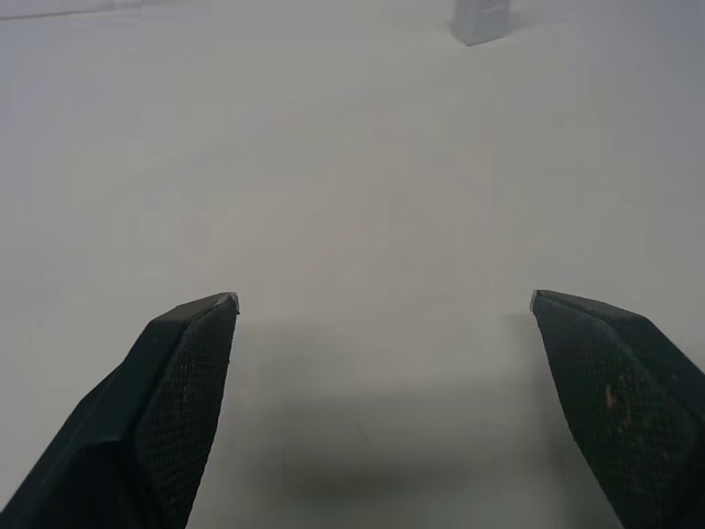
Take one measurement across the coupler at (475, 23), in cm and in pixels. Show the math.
Actual size ≈ 2.6 cm
Opposite edges: (452, 23), (508, 23)
Size in pixels = 508 − 452 = 56 px
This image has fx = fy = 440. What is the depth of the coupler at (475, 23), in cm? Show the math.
Distance = focal length × actual size / size in pixels = 440 × 2.6 / 56 = 20.4 cm
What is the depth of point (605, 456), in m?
0.071
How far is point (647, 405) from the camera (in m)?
0.062
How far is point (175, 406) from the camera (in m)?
0.066
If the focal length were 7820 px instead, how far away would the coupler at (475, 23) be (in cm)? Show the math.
Distance = focal length × actual size / size in pixels = 7820 × 2.6 / 56 = 363.1 cm
